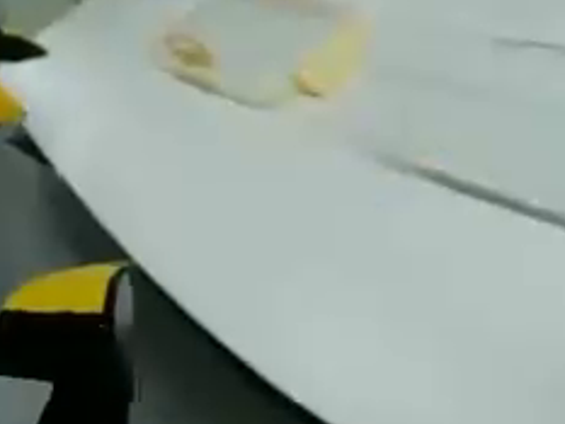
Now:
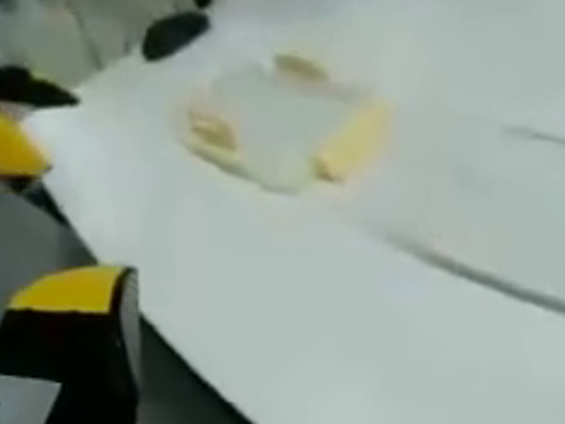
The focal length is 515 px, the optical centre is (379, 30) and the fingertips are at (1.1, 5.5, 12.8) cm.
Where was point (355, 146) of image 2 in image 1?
[338, 62]
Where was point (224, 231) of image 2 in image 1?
[204, 154]
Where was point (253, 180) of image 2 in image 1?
[233, 98]
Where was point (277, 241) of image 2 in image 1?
[259, 160]
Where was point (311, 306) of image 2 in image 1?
[296, 226]
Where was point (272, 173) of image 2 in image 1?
[252, 90]
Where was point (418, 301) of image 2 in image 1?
[405, 217]
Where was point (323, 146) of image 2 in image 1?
[304, 63]
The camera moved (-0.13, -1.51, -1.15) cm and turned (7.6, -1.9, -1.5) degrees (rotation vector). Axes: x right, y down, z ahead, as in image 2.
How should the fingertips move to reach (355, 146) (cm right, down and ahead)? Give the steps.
Match in image 1: (338, 62)
Lens distortion: too large to triangulate
Depth by eye: about 34.1 cm
Right of the camera: about -1.6 cm
Down from the camera: about 7.9 cm
From the fingertips = (right, down, depth) - fingertips = (-1.6, 7.9, 34.1) - (1.1, 5.5, 12.8) = (-2.7, 2.4, 21.3) cm
Between the fingers? no
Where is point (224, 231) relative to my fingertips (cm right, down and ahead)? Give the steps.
Match in image 1: (204, 154)
Lens distortion: too large to triangulate
Depth by eye: about 29.6 cm
Right of the camera: about -9.8 cm
Down from the camera: about 12.7 cm
From the fingertips = (right, down, depth) - fingertips = (-9.8, 12.7, 29.6) - (1.1, 5.5, 12.8) = (-10.9, 7.2, 16.8) cm
Between the fingers? no
